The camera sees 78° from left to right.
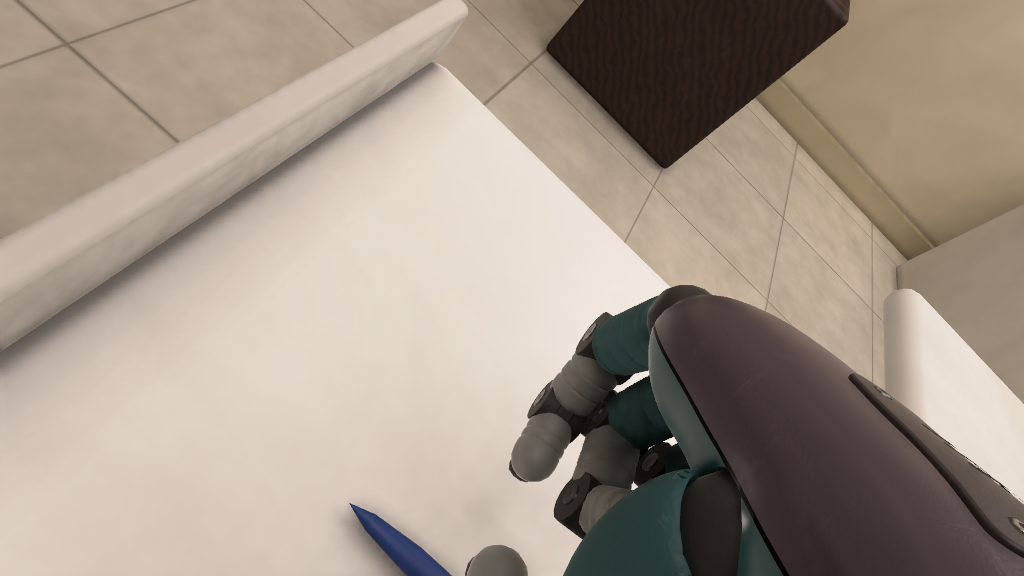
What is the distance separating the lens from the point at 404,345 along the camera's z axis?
0.268 m

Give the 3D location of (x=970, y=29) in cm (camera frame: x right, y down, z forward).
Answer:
(199.8, -112.6, 275.6)

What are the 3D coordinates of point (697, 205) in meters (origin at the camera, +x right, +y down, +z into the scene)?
(0.689, -0.307, 2.350)

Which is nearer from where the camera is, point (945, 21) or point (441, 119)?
point (441, 119)

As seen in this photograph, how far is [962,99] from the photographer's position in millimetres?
2920

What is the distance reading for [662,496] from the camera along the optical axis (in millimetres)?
96

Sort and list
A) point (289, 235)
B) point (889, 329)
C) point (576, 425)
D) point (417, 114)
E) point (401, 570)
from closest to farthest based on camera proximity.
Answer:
point (576, 425), point (401, 570), point (289, 235), point (417, 114), point (889, 329)

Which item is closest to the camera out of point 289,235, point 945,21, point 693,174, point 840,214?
point 289,235

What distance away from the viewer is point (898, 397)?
124.1 cm

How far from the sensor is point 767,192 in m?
2.772

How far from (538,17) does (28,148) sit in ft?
5.654

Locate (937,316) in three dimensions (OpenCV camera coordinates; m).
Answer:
(0.984, 0.066, 1.462)

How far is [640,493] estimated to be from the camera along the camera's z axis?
0.101 m

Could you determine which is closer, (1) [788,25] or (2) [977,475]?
(2) [977,475]

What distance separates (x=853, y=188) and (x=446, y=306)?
11.674ft

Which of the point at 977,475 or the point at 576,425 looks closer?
the point at 977,475

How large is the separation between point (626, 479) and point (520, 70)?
6.781 ft

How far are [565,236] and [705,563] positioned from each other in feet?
0.934

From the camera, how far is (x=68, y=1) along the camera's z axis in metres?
1.254

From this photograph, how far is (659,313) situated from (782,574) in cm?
7.0

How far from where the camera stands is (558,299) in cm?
33.6

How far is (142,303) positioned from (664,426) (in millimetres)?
176

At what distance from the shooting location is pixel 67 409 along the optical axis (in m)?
0.189
